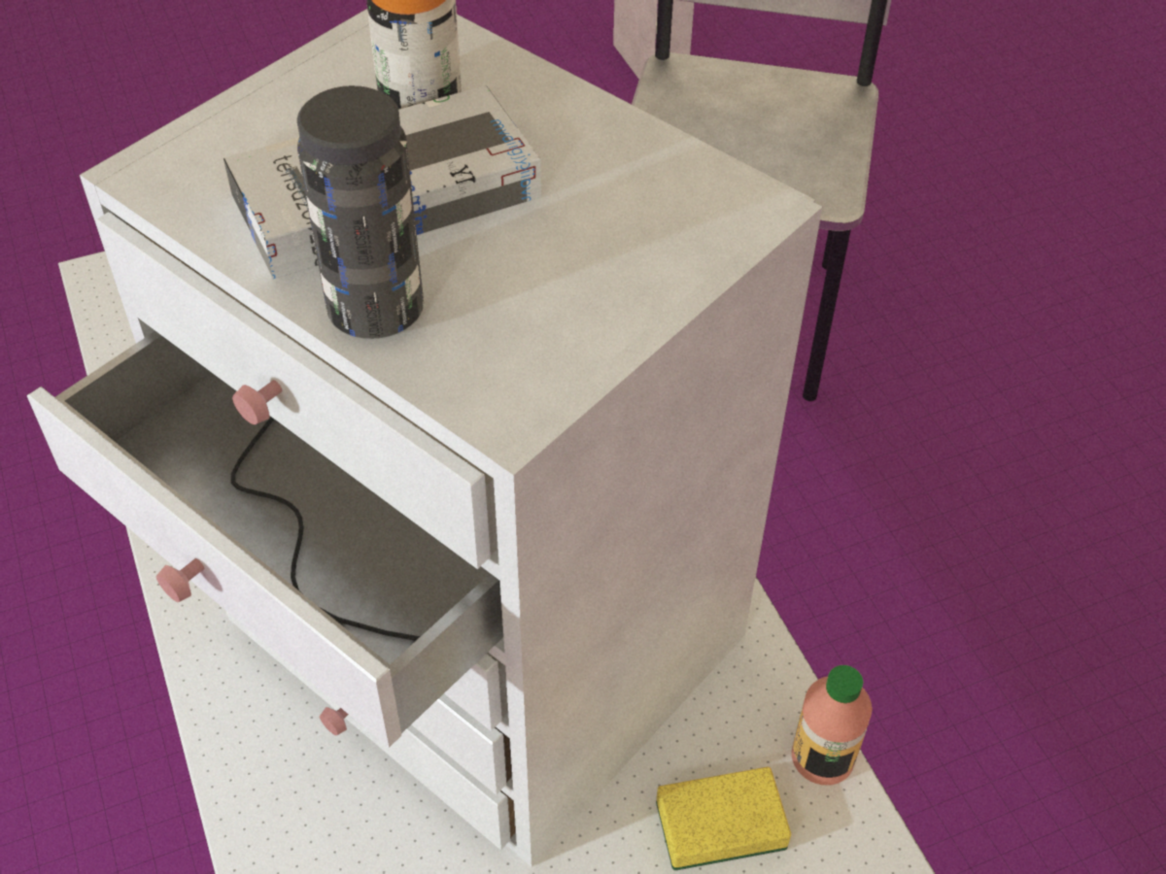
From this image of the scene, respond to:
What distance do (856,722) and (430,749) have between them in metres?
0.37

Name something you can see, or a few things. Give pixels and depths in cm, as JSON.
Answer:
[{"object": "bottle", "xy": [832, 726], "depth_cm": 120.3}]

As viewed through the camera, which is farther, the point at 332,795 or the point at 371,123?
the point at 332,795

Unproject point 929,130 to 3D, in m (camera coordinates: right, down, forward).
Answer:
(0.806, -0.713, 3.244)

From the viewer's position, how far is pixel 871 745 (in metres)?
2.21

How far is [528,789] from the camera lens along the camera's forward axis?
3.643ft

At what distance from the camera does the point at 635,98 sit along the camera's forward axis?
8.369 ft

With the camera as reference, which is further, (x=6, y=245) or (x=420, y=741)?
(x=6, y=245)

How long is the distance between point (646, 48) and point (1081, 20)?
3.823 feet

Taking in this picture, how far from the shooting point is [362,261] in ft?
2.69

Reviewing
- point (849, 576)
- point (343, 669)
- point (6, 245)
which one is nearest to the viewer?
point (343, 669)

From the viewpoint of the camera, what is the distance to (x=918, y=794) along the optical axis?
85.00 inches

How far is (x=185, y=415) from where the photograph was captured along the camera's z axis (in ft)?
3.65

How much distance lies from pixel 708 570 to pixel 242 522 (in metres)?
0.39

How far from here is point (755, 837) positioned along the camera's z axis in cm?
121.1

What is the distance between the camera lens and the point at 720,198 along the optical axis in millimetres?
969

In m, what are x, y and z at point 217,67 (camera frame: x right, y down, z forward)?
(-0.887, -0.896, 3.379)

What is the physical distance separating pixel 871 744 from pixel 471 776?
1.20 metres
